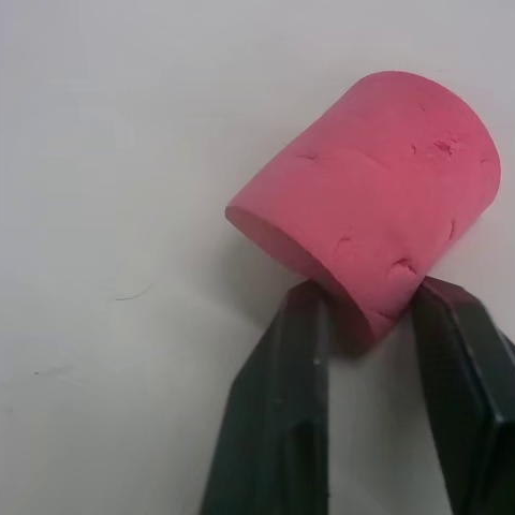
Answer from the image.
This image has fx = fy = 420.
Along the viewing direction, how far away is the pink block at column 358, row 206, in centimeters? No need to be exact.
The camera is 8 centimeters from the pink block at column 358, row 206.

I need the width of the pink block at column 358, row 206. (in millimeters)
Around 54 millimeters across.

